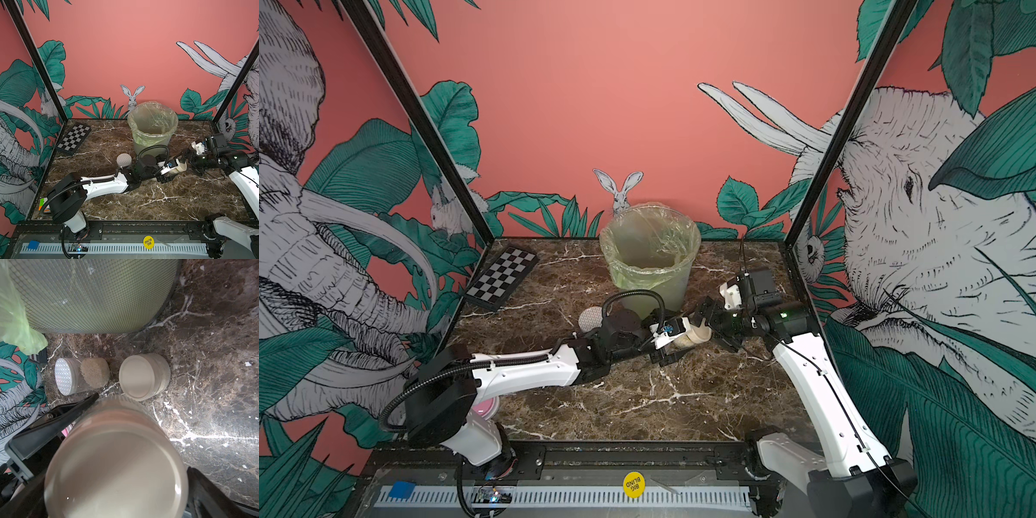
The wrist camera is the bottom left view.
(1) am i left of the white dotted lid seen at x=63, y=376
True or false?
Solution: False
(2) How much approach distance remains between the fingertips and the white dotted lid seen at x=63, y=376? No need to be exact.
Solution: 10 in
